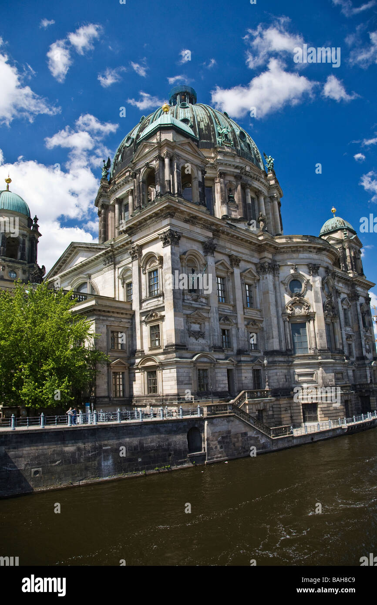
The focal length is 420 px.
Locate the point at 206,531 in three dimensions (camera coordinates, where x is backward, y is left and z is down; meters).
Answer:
(-15.27, -0.66, 8.33)

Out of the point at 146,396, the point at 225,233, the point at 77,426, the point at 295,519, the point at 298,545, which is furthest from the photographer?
the point at 225,233

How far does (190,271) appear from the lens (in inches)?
1451

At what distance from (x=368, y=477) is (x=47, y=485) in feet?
55.0

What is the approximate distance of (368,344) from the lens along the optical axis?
62.9m

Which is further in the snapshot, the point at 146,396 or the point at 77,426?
the point at 146,396

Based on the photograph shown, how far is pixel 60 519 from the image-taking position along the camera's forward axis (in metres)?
16.6

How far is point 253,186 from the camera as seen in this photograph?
5400 centimetres

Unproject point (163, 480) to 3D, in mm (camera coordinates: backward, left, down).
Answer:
(-22984, 1345, 9745)

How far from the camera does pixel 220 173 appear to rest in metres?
50.8

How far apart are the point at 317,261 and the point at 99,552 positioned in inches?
1582

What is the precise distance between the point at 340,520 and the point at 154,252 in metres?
25.3

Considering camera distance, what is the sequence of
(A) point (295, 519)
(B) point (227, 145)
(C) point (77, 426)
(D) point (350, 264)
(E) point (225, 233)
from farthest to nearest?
(D) point (350, 264)
(B) point (227, 145)
(E) point (225, 233)
(C) point (77, 426)
(A) point (295, 519)

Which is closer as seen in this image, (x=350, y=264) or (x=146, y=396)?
(x=146, y=396)

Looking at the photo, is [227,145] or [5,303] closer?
[5,303]

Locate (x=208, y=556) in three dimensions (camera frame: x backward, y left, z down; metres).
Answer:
(-13.20, -0.62, 7.99)

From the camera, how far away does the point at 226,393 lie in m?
36.2

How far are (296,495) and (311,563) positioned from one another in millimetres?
7398

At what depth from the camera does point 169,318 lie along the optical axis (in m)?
33.5

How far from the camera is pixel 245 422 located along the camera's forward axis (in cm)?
3062

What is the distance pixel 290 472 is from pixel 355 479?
146 inches

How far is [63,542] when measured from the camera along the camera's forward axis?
1439cm

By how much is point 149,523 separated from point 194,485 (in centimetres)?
615
